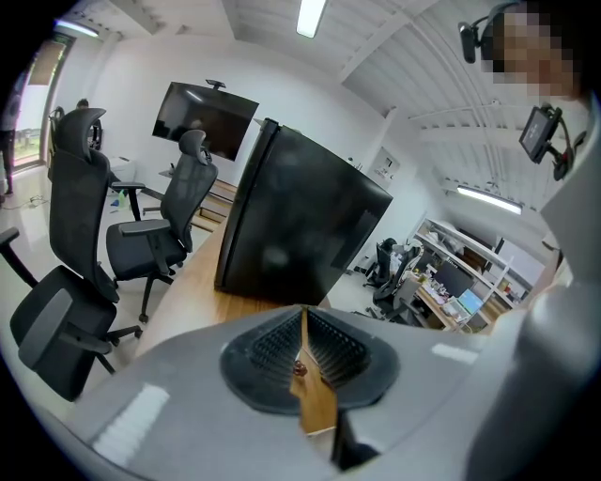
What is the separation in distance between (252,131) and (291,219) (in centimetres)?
191.0

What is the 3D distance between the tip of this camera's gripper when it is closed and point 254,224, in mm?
258

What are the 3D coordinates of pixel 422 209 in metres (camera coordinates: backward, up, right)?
(-2.396, 0.623, 2.476)

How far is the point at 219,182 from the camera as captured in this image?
5.609 ft

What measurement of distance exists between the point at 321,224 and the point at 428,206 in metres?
3.451

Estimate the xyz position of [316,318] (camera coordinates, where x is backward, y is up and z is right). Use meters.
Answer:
(-0.095, -0.057, 0.010)

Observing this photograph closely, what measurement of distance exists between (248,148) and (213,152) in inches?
19.50

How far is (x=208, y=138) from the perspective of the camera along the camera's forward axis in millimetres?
1177

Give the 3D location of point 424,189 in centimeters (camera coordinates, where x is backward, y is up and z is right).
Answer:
(-220.5, 98.6, 241.8)

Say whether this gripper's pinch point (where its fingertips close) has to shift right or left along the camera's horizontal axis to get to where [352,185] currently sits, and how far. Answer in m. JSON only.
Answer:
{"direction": "right", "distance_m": 0.111}

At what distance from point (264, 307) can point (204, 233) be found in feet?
5.854

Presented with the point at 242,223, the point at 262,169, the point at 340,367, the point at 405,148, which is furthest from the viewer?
the point at 405,148

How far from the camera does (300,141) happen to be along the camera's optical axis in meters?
0.253

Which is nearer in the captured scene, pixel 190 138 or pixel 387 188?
pixel 190 138

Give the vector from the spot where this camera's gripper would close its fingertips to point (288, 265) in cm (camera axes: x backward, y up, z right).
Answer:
(-28.7, -2.2, -4.7)

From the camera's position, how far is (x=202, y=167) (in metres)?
0.670

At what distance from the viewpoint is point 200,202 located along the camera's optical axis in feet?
2.274

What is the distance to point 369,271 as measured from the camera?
9.330ft

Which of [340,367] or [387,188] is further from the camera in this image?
[387,188]

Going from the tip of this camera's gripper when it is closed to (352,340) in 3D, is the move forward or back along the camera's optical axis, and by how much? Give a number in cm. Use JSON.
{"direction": "back", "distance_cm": 4.7}

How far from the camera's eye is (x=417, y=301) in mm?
2295

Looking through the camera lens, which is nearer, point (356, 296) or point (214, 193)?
point (214, 193)

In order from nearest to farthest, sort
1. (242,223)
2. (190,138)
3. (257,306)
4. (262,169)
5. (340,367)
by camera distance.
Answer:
(340,367)
(262,169)
(242,223)
(257,306)
(190,138)

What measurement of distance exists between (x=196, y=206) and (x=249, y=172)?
652 mm

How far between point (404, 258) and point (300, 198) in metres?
1.478

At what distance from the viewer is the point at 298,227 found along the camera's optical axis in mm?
345

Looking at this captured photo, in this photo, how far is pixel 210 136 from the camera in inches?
46.17
